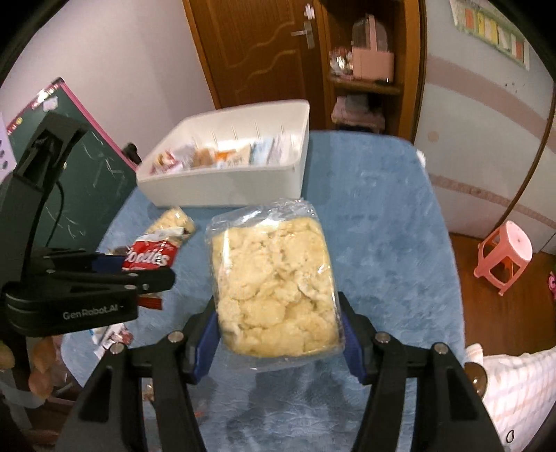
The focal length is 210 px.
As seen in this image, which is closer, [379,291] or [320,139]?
[379,291]

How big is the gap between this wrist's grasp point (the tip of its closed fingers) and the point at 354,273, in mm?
143

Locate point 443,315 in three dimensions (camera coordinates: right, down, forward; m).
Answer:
(0.196, 0.091, 0.184)

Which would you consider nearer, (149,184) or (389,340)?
(389,340)

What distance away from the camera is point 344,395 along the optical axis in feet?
0.534

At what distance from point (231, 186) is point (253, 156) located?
106 mm

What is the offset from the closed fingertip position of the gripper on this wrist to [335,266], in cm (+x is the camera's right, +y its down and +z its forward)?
(6.8, -0.4, 12.2)

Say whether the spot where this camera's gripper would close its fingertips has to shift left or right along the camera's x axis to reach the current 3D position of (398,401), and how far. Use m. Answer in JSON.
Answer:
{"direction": "right", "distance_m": 0.033}

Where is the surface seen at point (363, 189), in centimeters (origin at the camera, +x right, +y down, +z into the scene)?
(13.8, -8.1, 31.8)

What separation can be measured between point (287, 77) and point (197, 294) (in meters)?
1.424

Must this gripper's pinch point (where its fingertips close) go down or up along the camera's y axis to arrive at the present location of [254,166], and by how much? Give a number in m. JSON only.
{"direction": "up", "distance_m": 0.129}

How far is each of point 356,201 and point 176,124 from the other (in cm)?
127.7

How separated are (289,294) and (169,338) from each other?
0.056 metres

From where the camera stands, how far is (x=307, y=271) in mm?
96

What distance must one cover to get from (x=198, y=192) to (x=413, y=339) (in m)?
0.358

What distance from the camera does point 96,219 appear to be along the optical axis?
52.9cm

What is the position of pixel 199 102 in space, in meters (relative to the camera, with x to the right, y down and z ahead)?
(-0.562, -0.983, 1.216)

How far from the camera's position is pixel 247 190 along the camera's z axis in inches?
11.67

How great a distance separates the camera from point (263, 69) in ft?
3.548

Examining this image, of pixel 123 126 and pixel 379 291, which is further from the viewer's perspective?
pixel 123 126

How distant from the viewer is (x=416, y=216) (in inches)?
10.69

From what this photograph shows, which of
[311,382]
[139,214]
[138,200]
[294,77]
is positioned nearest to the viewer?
[311,382]

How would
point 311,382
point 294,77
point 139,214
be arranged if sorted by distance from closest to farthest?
point 311,382, point 139,214, point 294,77

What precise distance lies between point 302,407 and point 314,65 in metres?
1.507

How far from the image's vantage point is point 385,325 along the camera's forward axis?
198mm

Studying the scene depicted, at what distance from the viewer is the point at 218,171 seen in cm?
26.9

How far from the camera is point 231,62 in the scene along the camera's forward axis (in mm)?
1060
